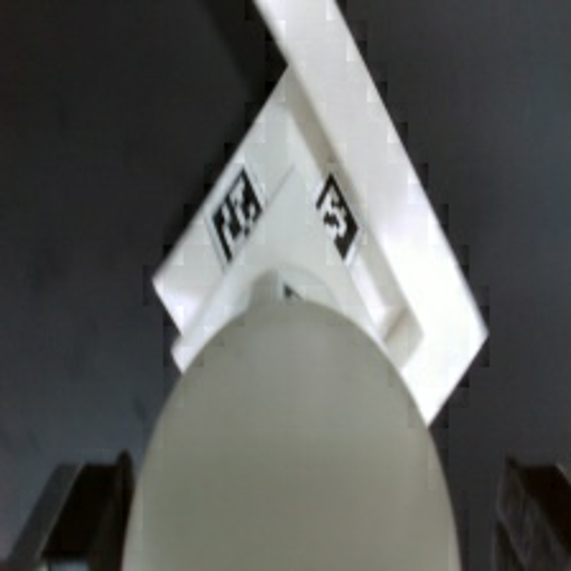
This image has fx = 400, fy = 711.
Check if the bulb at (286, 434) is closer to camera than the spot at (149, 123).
Yes.
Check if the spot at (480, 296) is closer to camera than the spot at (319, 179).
No.
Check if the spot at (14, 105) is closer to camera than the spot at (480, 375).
Yes.
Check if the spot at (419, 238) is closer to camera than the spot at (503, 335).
Yes.
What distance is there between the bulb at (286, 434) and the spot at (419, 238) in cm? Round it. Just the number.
12
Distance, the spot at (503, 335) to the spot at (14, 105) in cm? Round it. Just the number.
25
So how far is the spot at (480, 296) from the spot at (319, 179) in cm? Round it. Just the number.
9
